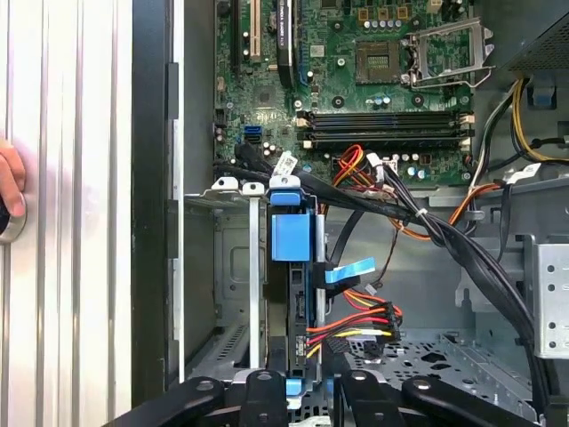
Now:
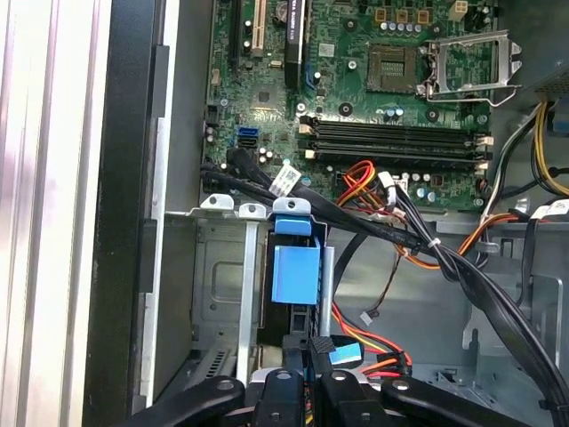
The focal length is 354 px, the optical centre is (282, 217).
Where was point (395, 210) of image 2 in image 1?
[384, 186]
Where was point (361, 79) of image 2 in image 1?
[350, 74]
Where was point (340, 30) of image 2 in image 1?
[328, 32]
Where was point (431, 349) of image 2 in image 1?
[433, 314]
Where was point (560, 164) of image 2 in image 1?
[543, 135]
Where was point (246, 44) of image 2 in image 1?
[245, 52]
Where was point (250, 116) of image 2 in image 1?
[253, 115]
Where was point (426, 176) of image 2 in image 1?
[414, 156]
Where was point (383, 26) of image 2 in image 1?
[366, 24]
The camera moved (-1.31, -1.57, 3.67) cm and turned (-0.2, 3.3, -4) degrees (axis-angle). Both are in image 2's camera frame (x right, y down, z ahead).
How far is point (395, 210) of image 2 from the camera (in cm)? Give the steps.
Match in image 1: (384, 186)
Lens distortion: small
Without the rotation = (384, 186) rotated by (0.2, -3.3, 4) degrees = (364, 192)
Disparity in x = 364 − 395 = -31 px
Pixels from centre = 364 − 282 = 82 px
Depth = (focal length × move right − pixels from centre × move ahead) ÷ disparity = (354 × (-1.31) − 82 × 3.67) ÷ (-31) = (-463.74 − 300.94) ÷ (-31) = -764.68 ÷ (-31) = 24.7 cm
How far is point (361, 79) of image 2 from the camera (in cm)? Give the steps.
Match in image 1: (350, 74)
Lens distortion: small
Without the rotation = (350, 74) rotated by (0.2, -3.3, 4) degrees = (339, 78)
Disparity in x = 339 − 361 = -22 px
Pixels from centre = 339 − 282 = 57 px
Depth = (focal length × move right − pixels from centre × move ahead) ÷ disparity = (354 × (-1.31) − 57 × 3.67) ÷ (-22) = (-463.74 − 209.19) ÷ (-22) = -672.93 ÷ (-22) = 30.6 cm
